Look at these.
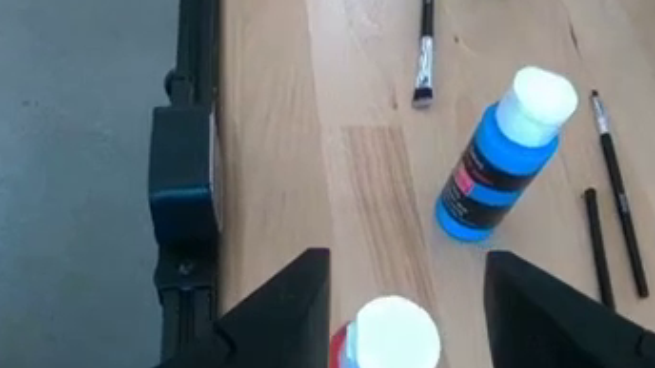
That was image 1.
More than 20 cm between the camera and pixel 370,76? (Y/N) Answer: Y.
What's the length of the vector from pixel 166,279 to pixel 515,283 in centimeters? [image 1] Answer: 21.5
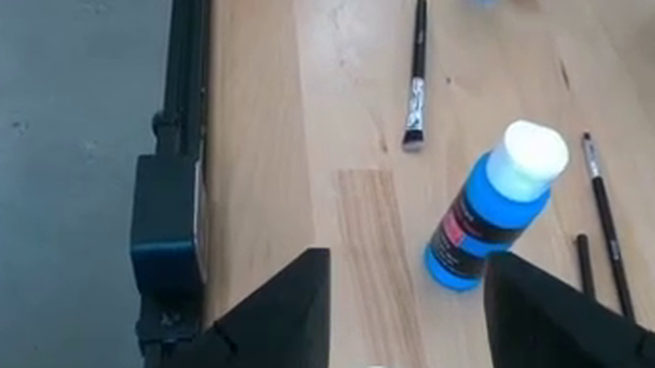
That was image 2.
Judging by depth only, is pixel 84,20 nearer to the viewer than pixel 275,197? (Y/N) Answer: N.
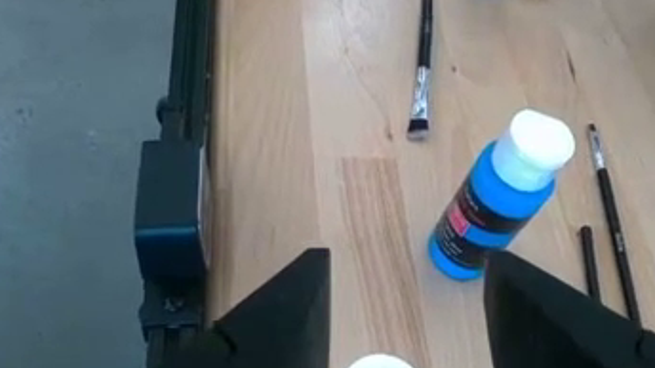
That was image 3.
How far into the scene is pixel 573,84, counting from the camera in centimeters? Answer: 40.5
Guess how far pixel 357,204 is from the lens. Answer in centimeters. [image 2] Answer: 33.0
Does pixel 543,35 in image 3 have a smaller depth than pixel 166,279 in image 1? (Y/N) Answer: N.
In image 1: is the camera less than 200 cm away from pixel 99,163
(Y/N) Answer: Y.
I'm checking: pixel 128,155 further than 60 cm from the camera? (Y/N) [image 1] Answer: Y.
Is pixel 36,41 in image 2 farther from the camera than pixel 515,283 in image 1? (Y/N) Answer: Y.
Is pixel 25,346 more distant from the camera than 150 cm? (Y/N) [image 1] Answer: N.
